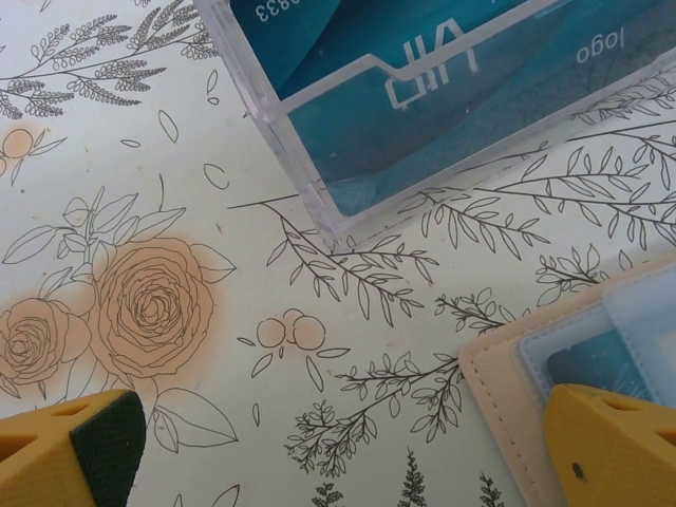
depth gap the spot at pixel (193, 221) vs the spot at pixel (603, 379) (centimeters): 2.8
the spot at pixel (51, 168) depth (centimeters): 13.6
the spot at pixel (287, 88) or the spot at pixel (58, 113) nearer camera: spot at pixel (287, 88)
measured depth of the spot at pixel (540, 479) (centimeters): 9.7
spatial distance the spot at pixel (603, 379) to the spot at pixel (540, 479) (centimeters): 2.8
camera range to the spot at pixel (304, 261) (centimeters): 11.6
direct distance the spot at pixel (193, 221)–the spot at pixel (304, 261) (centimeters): 3.7
